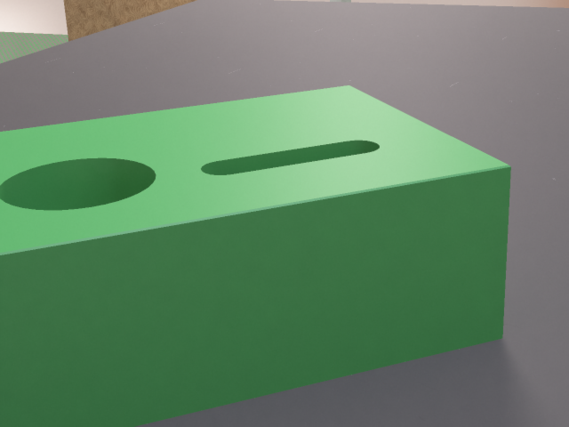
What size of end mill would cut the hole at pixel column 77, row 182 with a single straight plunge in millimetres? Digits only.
47
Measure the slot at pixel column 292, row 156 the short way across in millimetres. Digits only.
15
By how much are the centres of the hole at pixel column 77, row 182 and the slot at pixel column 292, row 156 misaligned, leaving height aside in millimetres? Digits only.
67
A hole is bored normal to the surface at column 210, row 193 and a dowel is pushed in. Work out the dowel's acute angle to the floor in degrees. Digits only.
90
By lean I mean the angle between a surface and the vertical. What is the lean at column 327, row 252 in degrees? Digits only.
0
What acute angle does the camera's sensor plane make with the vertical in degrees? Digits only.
21
